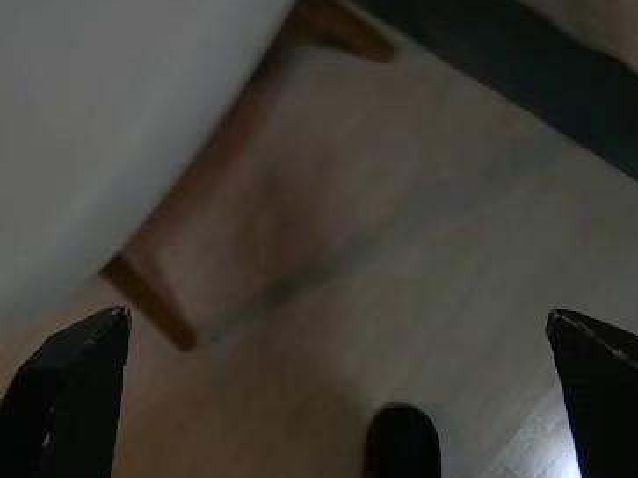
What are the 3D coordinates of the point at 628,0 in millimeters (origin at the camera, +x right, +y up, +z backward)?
(175, 136, -413)

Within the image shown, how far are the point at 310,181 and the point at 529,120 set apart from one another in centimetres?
23.5

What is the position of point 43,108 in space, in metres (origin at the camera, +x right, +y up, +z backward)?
(-0.133, 0.063, -0.336)

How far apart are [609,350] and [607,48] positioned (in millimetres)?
416

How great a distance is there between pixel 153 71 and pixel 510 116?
0.498 meters

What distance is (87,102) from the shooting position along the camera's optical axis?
334 millimetres

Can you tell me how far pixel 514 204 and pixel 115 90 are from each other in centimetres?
49.6

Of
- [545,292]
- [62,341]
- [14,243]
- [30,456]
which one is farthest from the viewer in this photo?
[545,292]

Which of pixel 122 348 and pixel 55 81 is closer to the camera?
pixel 122 348

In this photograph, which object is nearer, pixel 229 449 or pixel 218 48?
pixel 218 48

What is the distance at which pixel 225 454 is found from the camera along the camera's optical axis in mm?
720

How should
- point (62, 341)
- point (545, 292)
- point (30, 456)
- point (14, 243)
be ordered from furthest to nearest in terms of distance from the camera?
point (545, 292), point (14, 243), point (62, 341), point (30, 456)

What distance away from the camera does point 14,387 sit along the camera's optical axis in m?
0.082

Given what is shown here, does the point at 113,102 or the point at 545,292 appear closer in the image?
the point at 113,102

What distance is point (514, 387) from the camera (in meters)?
0.702

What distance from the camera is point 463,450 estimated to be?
0.694 meters

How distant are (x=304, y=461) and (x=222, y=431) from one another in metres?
0.090

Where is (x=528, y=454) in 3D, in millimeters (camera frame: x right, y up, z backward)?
(199, -206, -692)

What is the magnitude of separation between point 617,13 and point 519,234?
32.4 cm

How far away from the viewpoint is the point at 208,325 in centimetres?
75.3

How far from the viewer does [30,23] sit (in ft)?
1.130

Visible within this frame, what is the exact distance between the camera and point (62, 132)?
33.3cm

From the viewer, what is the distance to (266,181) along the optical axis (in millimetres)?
783
